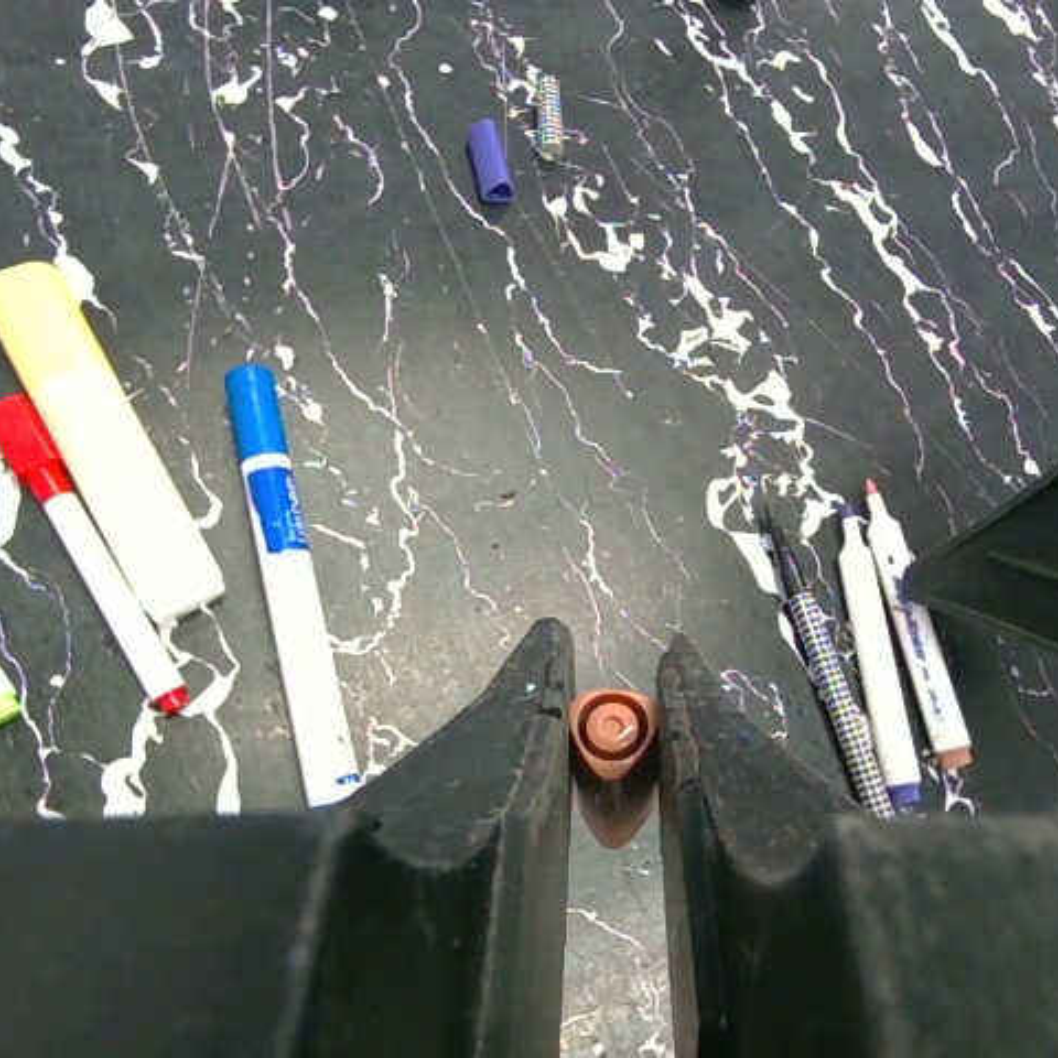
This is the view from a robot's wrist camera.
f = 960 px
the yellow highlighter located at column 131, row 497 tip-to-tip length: 117 millimetres
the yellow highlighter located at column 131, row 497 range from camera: 278 millimetres
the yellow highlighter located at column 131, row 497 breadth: 23 millimetres
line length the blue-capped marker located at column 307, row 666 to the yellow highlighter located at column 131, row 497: 72 millimetres
